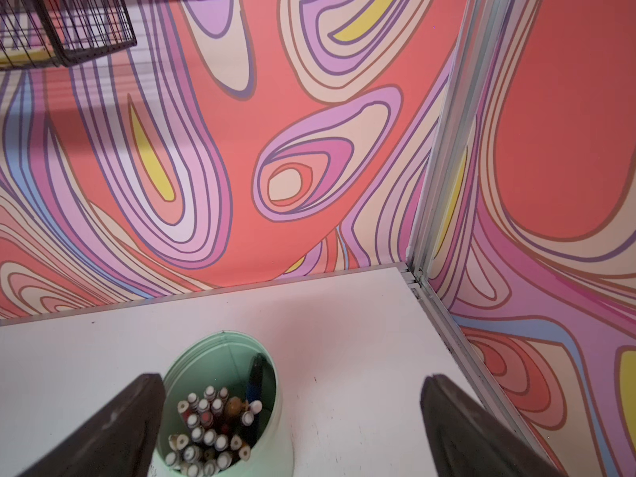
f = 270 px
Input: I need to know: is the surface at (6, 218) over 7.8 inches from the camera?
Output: Yes.
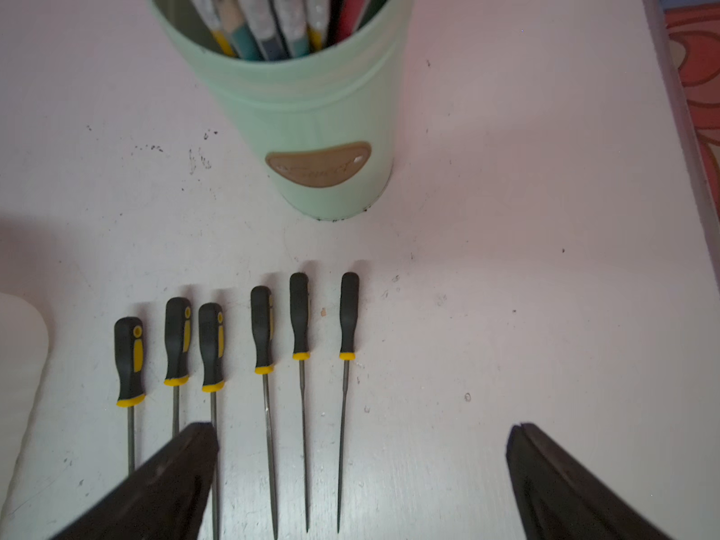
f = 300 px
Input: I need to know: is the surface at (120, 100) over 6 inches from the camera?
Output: Yes.
